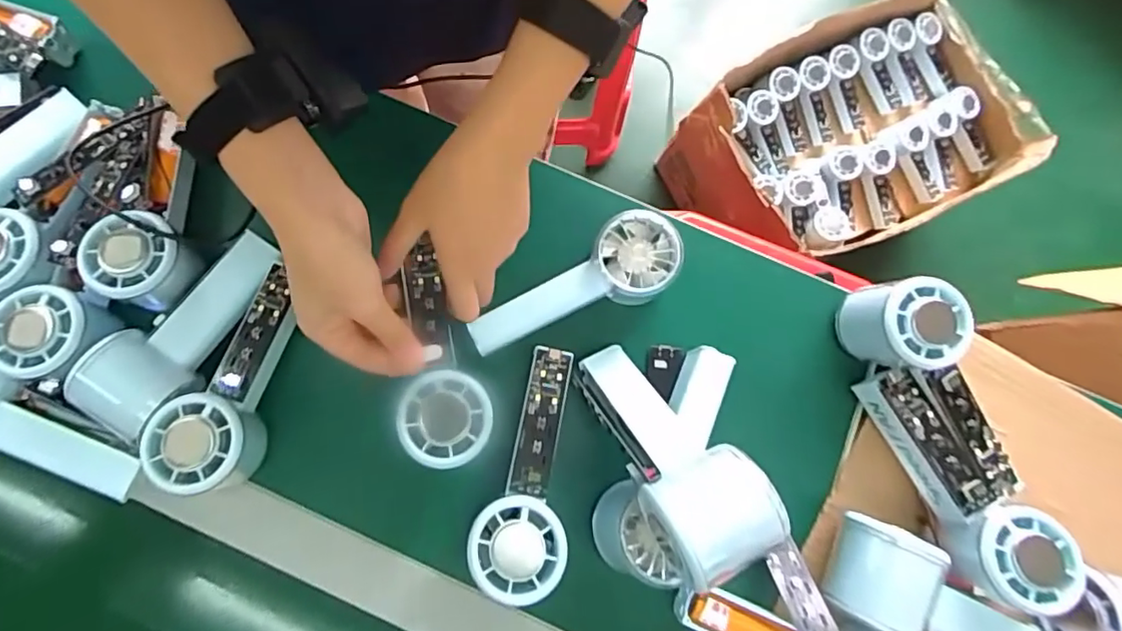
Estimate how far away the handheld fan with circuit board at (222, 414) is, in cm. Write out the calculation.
Opposite edges: (289, 295), (144, 473)
Real size ~ 15.5 cm
Apparent size = sqrt((289 - 144)**2 + (473 - 295)**2) = 230 px
Focal length ~ 580 px
Distance from the camera = focal length * real size / apparent size = 580 * 15.5 / 230 = 39.1 cm
